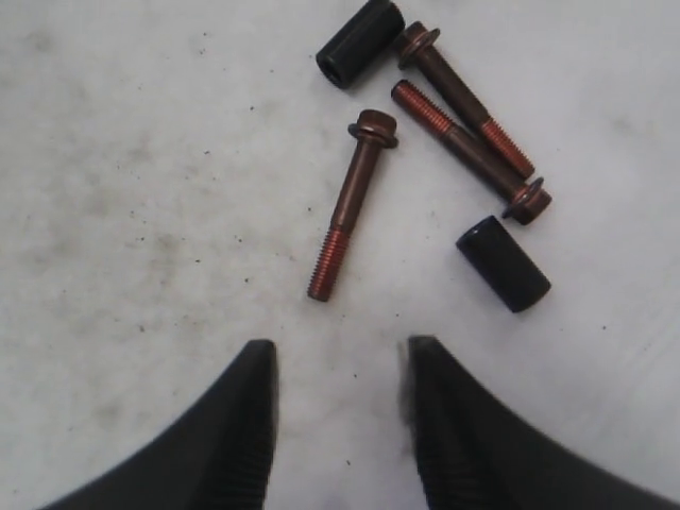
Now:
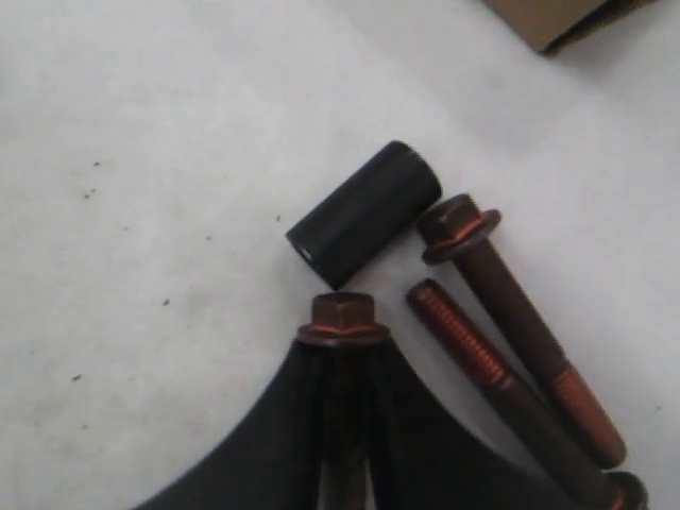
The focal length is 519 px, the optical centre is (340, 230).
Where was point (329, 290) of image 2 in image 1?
[345, 95]
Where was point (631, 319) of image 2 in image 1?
[533, 99]
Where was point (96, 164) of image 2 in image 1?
[204, 34]
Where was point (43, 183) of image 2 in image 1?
[176, 47]
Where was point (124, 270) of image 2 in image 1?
[226, 92]
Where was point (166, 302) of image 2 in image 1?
[251, 108]
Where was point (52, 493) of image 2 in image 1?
[200, 215]
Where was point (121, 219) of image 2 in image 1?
[221, 64]
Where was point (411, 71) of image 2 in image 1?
out of view
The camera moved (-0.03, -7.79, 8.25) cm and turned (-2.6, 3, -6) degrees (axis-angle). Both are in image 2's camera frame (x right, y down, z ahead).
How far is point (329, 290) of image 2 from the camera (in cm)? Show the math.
Match in image 1: (345, 95)
Lens distortion: small
Without the rotation = (345, 95) rotated by (2.6, -3, 6) degrees = (333, 69)
Disparity in y = 69 - 290 = -221 px
Pixels from centre = 69 - 230 = -161 px
Depth = (focal length × move down - pixels from centre × move ahead) / disparity = (519 × (-7.79) - (-161) × 8.25) / (-221) = (-4043.01 - (-1328.25)) / (-221) = -2714.76 / (-221) = 12.3 cm
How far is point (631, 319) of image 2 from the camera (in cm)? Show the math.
Match in image 1: (533, 99)
Lens distortion: small
Without the rotation = (533, 99) rotated by (2.6, -3, 6) degrees = (518, 96)
Disparity in y = 96 - 319 = -223 px
Pixels from centre = 96 - 230 = -134 px
Depth = (focal length × move down - pixels from centre × move ahead) / disparity = (519 × (-7.79) - (-134) × 8.25) / (-223) = (-4043.01 - (-1105.5)) / (-223) = -2937.51 / (-223) = 13.2 cm
